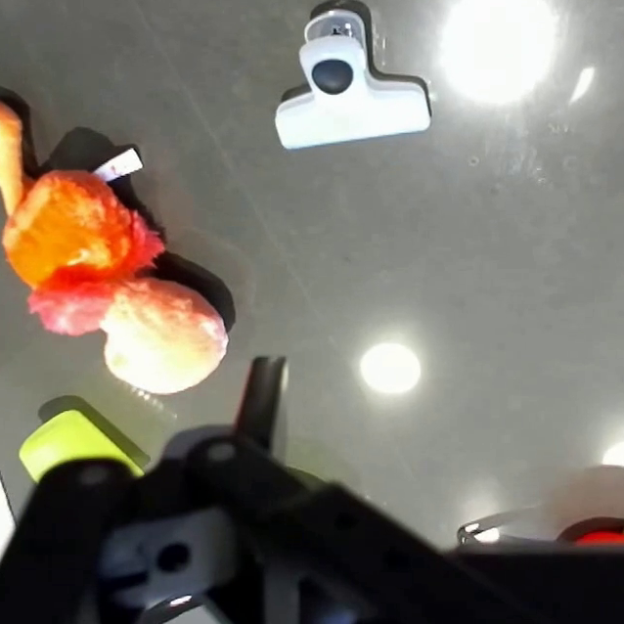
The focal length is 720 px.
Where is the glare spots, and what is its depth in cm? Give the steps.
Position in the image: (500, 44)
Edge pixels: (442, 33), (554, 52)
Size in pixels = sqrt((554 - 442)^2 + (52 - 33)^2) = 114 px
Actual size: about 6.1 cm
Depth = focal length * actual size / size in pixels = 720 * 6.1 / 114 = 38.5 cm
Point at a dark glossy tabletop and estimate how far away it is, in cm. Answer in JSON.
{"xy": [556, 224], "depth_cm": 44.0}
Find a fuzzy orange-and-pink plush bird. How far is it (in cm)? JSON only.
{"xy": [79, 245], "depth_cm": 44.1}
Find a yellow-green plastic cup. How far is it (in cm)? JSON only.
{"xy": [66, 441], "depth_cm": 58.9}
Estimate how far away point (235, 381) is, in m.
0.564
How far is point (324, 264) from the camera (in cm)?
48.6
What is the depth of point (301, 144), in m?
0.431
